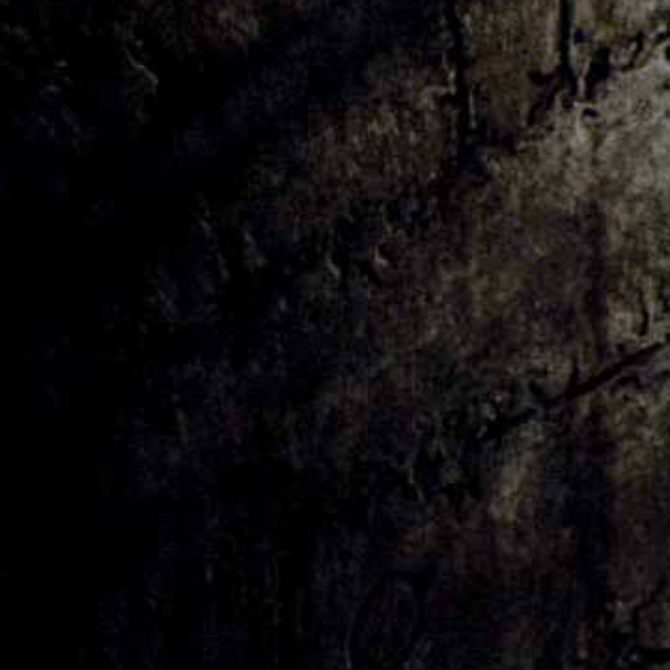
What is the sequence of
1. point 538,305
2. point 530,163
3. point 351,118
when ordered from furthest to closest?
1. point 538,305
2. point 530,163
3. point 351,118

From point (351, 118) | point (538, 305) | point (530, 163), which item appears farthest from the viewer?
point (538, 305)

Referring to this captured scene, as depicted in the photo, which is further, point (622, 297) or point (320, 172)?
point (622, 297)

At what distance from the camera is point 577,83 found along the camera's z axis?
618 mm

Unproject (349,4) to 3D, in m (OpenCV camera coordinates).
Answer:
(0.01, -0.30, 0.54)

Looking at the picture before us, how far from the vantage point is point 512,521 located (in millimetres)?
710

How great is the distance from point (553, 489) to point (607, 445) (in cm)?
8

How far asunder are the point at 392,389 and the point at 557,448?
7.5 inches

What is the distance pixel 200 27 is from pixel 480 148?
0.31 metres

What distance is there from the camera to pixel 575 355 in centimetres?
69

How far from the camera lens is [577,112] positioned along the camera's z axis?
0.63 m

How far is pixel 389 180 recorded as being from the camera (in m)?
0.64

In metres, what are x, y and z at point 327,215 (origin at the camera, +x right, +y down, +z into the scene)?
(-0.01, -0.13, 0.65)

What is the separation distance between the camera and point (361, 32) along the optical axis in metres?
0.55

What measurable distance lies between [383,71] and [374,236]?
0.17 metres

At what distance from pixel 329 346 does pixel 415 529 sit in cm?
24

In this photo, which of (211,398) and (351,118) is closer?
(351,118)

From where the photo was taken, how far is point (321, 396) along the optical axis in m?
0.72

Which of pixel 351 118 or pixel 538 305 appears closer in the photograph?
pixel 351 118

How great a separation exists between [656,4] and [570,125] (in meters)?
0.13

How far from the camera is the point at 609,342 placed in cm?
68

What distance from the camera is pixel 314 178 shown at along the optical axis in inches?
24.7

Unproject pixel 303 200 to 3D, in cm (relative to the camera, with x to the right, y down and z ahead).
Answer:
(-4, -15, 64)
